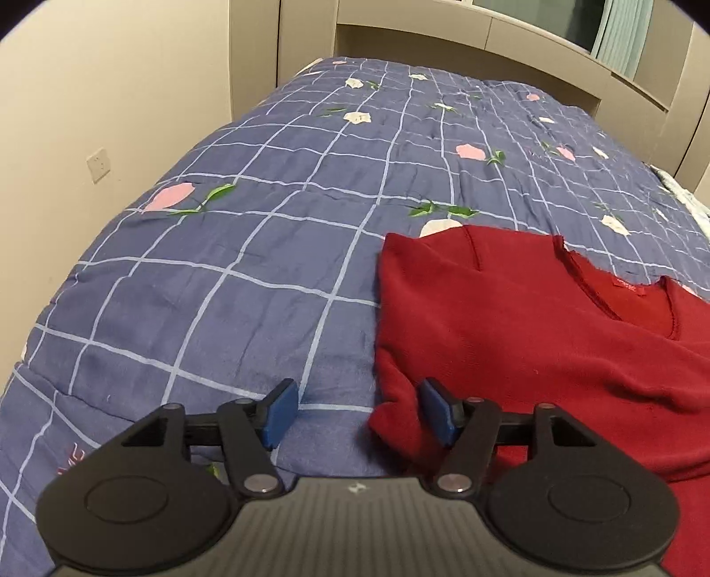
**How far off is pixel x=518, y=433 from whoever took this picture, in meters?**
0.092 meters.

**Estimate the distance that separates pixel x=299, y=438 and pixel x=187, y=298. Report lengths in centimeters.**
10.4 centimeters.

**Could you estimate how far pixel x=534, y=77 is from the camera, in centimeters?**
117.0 centimeters.

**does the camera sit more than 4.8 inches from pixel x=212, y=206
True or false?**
True.

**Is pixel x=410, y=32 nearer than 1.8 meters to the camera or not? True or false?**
True.

